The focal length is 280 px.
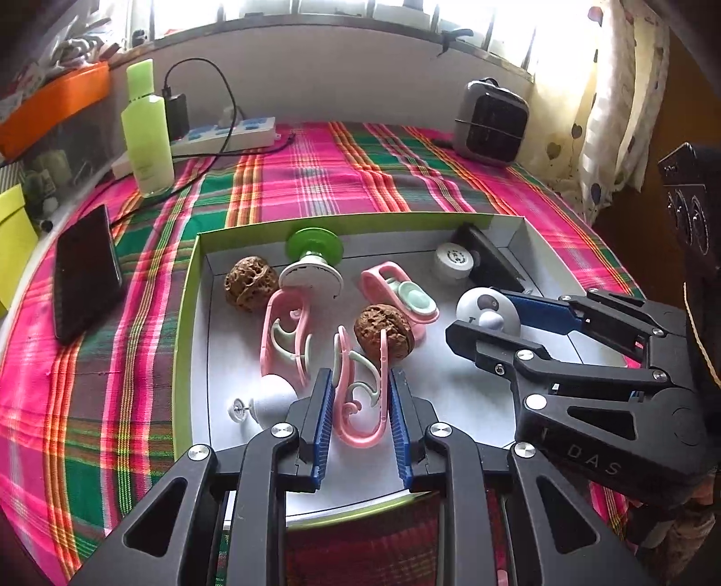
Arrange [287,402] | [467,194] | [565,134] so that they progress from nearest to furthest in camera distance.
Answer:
[287,402], [467,194], [565,134]

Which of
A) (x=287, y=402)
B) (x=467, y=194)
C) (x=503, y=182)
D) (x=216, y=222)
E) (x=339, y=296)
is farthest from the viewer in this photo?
(x=503, y=182)

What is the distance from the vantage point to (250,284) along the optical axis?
0.428 feet

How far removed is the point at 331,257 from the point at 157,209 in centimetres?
20.3

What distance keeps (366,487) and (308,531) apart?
0.108ft

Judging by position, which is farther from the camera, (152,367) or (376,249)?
(376,249)

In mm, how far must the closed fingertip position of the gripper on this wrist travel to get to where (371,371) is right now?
16

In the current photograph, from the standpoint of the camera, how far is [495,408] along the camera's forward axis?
13.0 cm

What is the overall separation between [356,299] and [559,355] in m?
0.15

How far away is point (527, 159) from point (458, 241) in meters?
0.62

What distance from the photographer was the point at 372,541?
87 mm

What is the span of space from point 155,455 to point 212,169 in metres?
0.29

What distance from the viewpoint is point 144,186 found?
0.686ft

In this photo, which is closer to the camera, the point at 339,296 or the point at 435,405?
the point at 435,405

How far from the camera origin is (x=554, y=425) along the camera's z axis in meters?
0.06

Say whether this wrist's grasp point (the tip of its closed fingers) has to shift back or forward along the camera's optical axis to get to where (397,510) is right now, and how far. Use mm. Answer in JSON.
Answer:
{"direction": "back", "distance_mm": 33}

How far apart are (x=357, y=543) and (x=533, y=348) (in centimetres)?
11.1

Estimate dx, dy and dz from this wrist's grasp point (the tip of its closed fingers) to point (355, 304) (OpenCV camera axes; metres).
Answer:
(-0.003, -0.036, 0.031)

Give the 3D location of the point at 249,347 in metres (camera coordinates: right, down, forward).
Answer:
(-0.058, 0.021, 0.135)

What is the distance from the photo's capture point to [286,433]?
0.249 ft

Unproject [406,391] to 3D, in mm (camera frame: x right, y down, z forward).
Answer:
(17, 32, 99)

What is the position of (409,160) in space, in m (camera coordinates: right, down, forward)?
(0.063, -0.188, 0.319)

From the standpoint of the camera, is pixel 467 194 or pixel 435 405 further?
pixel 467 194

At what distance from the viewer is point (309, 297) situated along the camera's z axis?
0.14m

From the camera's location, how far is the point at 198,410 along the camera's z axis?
0.328ft

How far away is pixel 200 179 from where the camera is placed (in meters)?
0.24

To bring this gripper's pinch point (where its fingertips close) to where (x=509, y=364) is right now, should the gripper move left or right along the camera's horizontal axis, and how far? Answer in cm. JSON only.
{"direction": "right", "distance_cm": 6.2}
